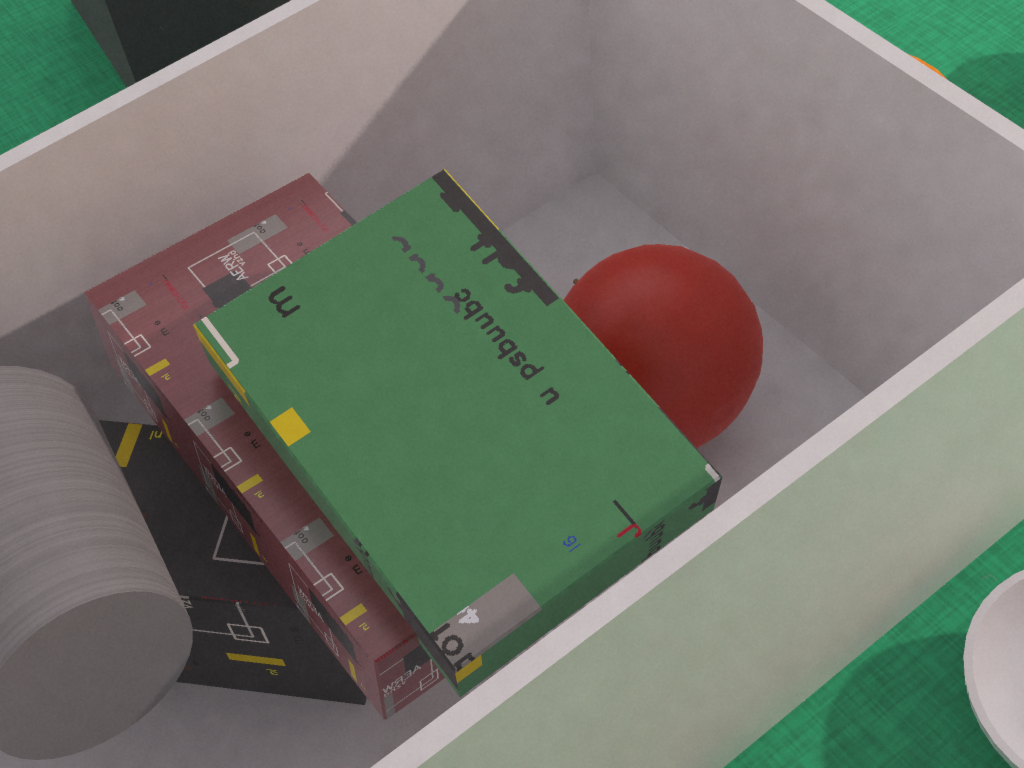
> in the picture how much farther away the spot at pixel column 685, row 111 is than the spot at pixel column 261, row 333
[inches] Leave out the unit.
5.5
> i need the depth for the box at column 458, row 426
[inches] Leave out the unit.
16.9
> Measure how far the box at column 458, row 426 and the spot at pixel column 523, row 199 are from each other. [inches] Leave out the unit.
9.8
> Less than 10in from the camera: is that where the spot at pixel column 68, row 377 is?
no
